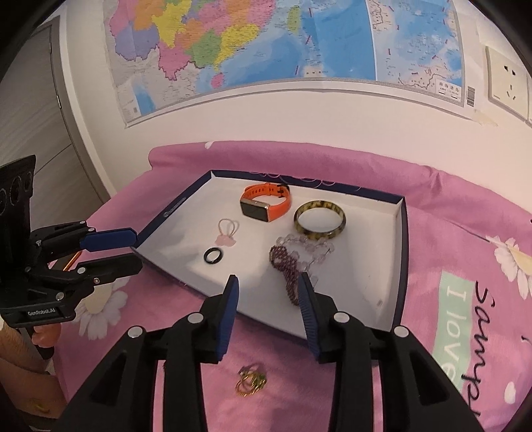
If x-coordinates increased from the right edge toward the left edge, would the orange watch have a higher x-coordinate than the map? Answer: No
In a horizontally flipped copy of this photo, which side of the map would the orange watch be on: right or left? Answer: Left
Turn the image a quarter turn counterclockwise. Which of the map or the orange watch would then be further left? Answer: The map
